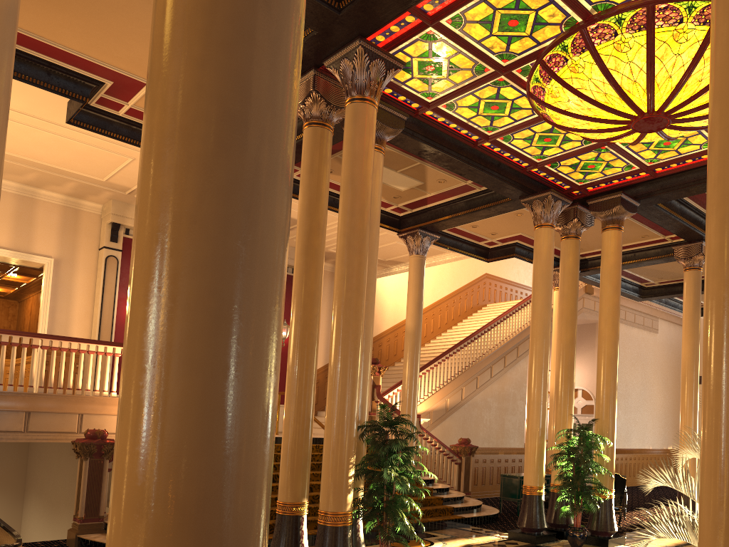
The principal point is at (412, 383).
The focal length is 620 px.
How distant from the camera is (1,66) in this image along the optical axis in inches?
174

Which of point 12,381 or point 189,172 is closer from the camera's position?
point 189,172

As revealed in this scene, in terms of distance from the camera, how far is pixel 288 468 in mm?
7067

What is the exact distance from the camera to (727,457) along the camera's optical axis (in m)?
3.66

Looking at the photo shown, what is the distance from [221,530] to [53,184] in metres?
13.6

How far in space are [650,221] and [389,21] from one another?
26.8ft

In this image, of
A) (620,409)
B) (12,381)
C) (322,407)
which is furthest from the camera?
(620,409)

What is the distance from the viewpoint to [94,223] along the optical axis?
13.3 metres

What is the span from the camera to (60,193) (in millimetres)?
12794

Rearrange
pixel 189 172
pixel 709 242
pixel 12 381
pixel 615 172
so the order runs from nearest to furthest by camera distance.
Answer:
pixel 189 172 < pixel 709 242 < pixel 12 381 < pixel 615 172

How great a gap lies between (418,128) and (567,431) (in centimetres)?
514

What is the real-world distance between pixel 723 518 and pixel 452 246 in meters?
11.3

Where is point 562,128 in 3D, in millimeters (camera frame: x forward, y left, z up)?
(8230, -1931, 3393)

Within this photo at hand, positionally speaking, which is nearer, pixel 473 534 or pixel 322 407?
pixel 473 534

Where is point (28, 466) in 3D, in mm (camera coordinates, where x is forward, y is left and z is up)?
(16844, 10431, -2239)

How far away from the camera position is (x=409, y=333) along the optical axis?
12833 mm

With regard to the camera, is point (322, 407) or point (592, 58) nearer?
point (592, 58)

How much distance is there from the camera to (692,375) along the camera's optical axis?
12.8m

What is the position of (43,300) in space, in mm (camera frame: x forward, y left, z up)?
(12623, 7559, 1705)

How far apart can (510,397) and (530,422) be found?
6849 millimetres

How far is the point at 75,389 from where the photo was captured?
13040 millimetres

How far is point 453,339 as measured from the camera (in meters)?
19.7

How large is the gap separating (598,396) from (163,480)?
993 centimetres
